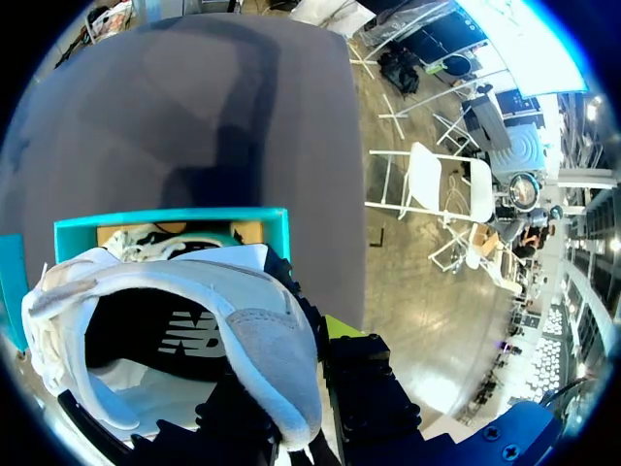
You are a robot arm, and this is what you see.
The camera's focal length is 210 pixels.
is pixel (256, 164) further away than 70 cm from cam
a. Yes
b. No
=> b. No
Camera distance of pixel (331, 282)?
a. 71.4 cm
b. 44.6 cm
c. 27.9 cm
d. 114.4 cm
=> b. 44.6 cm
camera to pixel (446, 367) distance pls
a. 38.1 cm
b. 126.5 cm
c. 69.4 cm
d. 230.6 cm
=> d. 230.6 cm
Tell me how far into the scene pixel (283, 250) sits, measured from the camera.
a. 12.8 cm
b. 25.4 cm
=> b. 25.4 cm
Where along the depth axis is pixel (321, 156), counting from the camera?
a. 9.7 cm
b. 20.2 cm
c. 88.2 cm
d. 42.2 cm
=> d. 42.2 cm
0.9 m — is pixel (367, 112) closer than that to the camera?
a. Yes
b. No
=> b. No
